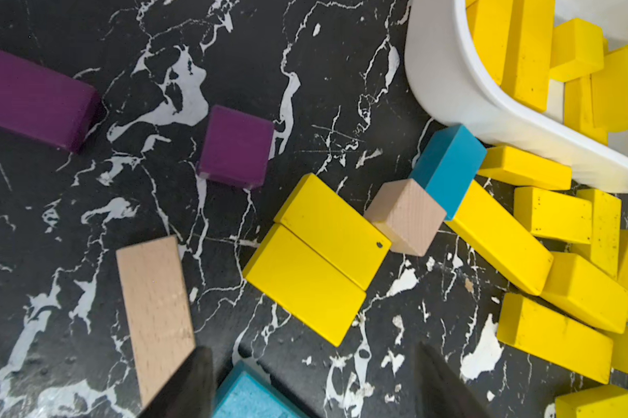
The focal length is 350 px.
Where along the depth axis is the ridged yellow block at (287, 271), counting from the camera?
Approximately 173 mm.
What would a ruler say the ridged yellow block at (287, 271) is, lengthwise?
I'd say 61 mm.
